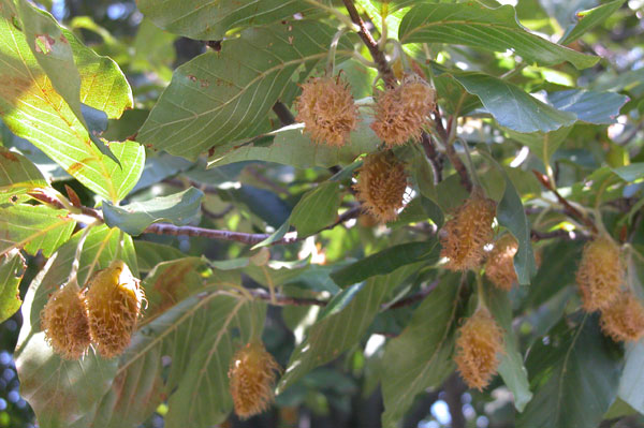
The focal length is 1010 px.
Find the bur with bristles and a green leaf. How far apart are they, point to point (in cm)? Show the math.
Bur with bristles: at (113, 308), depth ≈ 21.7 cm
Green leaf: at (233, 87), depth ≈ 22.2 cm
Gap across the image ≈ 5.4 cm
Depth gap = 22.2 - 21.7 = 0.5 cm
Distance = √(gap across the image² + depth gap²) = √(5.4² + 0.5²) = 5.4 cm
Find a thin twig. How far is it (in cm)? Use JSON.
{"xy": [565, 202], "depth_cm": 28.1}
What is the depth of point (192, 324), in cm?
28.7
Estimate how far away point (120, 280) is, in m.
0.221
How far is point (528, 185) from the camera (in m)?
0.285
